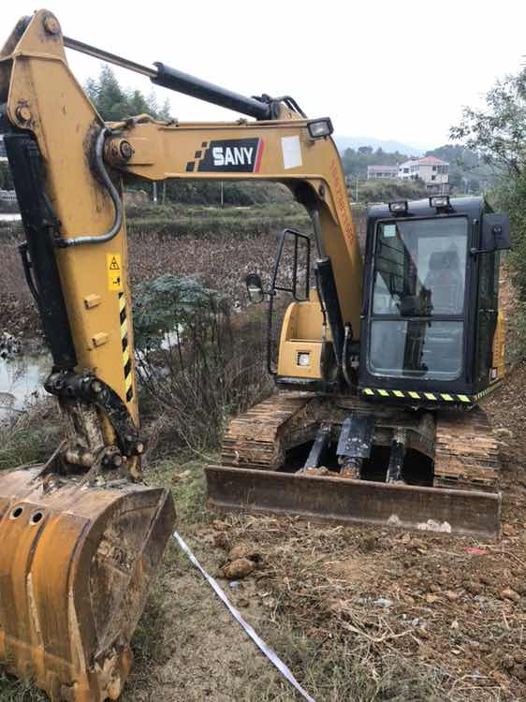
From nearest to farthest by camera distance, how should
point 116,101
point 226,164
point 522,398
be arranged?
point 226,164, point 522,398, point 116,101

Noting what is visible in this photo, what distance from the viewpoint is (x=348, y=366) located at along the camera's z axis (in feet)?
17.7

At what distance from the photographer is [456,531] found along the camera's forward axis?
4.23 meters

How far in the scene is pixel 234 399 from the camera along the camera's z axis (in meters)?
7.04

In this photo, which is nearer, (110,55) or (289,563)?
(110,55)

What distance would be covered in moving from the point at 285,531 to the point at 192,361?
11.0 feet

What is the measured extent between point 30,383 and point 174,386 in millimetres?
3958

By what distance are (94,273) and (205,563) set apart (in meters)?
2.05

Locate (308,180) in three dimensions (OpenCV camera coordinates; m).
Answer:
(0.32, -1.21, 4.34)

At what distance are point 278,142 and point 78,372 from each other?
6.64ft

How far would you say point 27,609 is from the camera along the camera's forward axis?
260 centimetres

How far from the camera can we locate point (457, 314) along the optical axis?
4.82 metres

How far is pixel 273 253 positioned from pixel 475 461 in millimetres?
14942

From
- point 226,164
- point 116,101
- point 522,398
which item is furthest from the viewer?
point 116,101

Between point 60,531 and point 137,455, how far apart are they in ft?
2.18

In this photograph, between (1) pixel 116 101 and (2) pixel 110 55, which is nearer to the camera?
(2) pixel 110 55

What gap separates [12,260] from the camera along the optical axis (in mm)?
15539

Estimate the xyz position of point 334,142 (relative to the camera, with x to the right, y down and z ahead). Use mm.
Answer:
(536, -1559, 4582)

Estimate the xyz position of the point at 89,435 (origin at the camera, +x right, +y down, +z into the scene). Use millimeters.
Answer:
(-862, 420, 3037)

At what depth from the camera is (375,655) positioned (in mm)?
3016

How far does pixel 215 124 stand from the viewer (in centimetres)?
362

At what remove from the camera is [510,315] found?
11.5 metres
